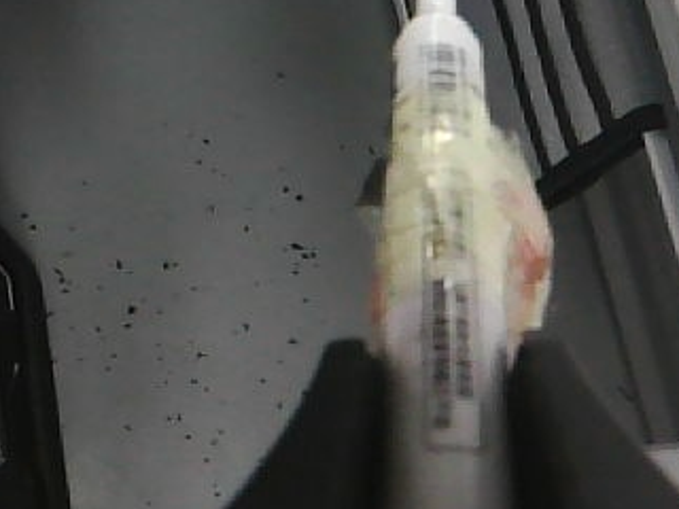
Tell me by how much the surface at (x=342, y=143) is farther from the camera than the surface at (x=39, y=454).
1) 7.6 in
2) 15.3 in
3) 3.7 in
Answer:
1)
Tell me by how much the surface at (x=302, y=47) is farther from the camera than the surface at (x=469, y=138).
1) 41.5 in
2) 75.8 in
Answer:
1)
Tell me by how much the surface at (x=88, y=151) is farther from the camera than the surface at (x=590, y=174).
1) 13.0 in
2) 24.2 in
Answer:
2)
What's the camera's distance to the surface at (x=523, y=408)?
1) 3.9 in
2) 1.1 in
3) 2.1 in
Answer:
1)
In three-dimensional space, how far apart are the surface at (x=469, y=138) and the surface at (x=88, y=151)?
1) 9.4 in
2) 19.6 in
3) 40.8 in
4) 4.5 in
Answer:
3)
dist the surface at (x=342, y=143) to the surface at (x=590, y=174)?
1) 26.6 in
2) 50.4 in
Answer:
1)
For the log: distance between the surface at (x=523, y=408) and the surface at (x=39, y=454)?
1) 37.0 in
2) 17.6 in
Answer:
1)
